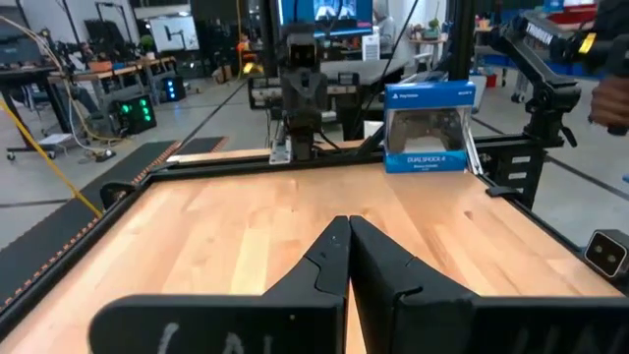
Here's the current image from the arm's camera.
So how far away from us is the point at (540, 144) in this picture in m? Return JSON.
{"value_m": 0.767}

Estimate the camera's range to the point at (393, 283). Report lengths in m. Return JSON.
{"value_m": 0.063}

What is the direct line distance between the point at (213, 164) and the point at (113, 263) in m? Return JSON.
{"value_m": 0.361}

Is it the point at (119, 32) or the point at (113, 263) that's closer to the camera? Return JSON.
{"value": "point at (113, 263)"}

